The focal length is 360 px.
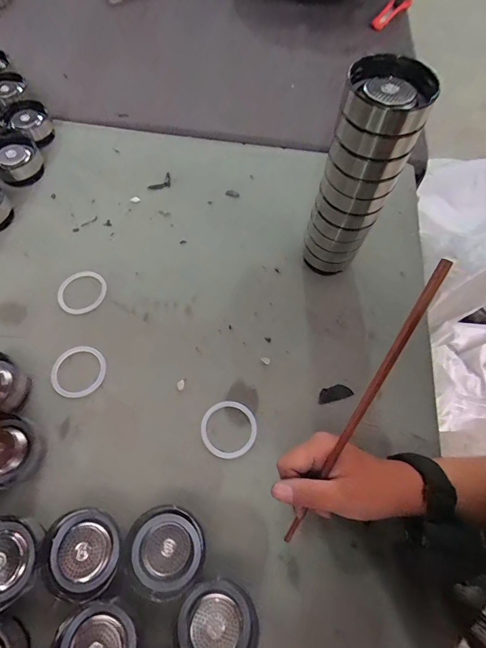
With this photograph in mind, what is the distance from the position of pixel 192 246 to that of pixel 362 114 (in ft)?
0.837

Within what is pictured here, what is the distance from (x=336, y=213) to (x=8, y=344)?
0.369 m

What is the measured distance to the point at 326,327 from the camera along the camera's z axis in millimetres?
410

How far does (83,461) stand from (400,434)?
31.2 cm

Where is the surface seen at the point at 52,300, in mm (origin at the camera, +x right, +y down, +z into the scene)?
(-222, -28, 416)

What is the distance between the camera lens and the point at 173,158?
0.498 metres

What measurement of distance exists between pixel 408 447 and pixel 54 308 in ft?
1.358

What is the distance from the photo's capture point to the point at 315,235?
0.386 meters

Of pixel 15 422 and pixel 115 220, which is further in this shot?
pixel 115 220

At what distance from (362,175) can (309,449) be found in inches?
8.87

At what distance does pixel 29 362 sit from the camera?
37.9 centimetres

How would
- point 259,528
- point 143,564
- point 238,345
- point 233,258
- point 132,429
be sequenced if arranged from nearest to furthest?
point 143,564 < point 259,528 < point 132,429 < point 238,345 < point 233,258

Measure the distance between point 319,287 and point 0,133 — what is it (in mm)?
482

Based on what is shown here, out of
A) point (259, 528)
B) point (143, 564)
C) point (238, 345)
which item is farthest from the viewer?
point (238, 345)

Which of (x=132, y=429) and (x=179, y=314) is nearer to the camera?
(x=132, y=429)

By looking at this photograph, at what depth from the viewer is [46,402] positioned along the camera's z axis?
1.187 ft

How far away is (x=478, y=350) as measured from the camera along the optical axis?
74.7 cm

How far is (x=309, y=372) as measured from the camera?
388 mm

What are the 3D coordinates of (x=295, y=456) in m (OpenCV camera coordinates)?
(0.042, 0.106, 0.284)

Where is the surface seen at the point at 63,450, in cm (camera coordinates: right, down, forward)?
(-17.3, 12.2, 34.3)

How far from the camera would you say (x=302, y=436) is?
358 millimetres

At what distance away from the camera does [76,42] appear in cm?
60.2

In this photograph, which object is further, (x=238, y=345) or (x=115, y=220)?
(x=115, y=220)
